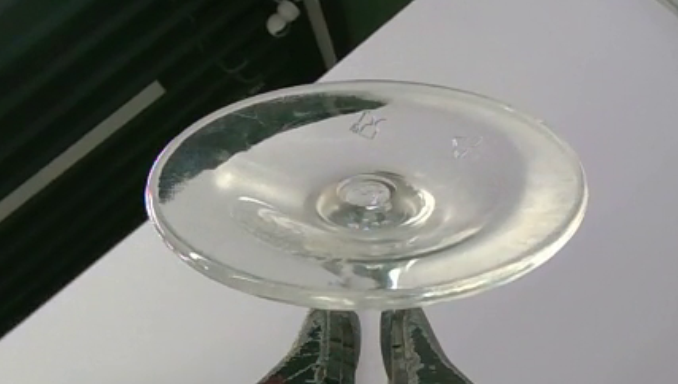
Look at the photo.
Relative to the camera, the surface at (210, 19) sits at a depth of 2272 millimeters.
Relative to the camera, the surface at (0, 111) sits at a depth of 2010 millimeters.
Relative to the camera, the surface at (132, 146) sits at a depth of 2476 millimeters.
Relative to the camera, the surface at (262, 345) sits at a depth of 729 millimeters.
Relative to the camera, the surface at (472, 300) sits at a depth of 706 millimeters.
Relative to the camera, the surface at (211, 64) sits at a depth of 2431 millimeters.
